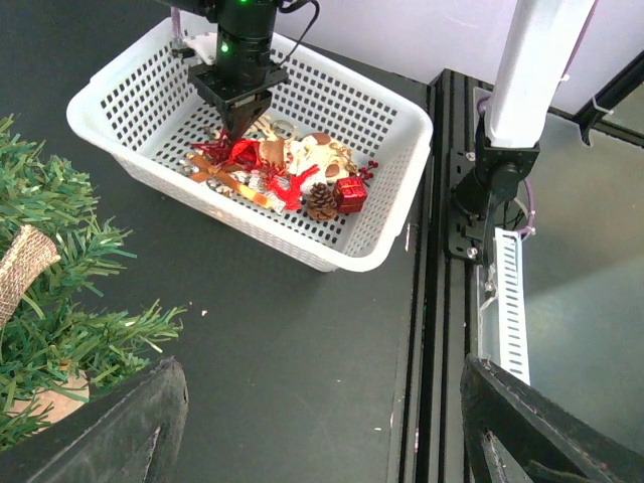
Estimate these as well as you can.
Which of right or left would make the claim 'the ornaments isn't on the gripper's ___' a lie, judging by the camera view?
left

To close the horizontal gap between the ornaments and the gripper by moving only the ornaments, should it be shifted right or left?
right

